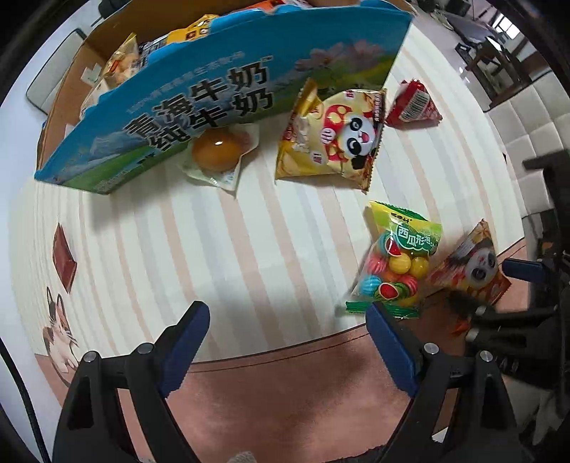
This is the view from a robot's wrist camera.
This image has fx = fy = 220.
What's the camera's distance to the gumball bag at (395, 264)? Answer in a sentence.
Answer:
The camera sees the gumball bag at (395, 264) at a depth of 151 mm.
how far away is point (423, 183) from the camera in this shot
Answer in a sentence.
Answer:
From the lens, point (423, 183) is about 173 mm away.
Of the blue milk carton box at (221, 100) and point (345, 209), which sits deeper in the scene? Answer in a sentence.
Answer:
Ranking the blue milk carton box at (221, 100) and point (345, 209) by depth, the farther comes out as point (345, 209).
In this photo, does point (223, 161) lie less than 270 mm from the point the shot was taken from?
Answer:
Yes
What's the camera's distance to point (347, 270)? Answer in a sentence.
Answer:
In camera coordinates, point (347, 270) has a depth of 179 mm.
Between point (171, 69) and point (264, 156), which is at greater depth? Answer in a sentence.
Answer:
For point (171, 69) versus point (264, 156), the deeper object is point (264, 156).
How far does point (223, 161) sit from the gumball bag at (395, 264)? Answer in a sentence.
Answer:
The gumball bag at (395, 264) and point (223, 161) are 164 mm apart.
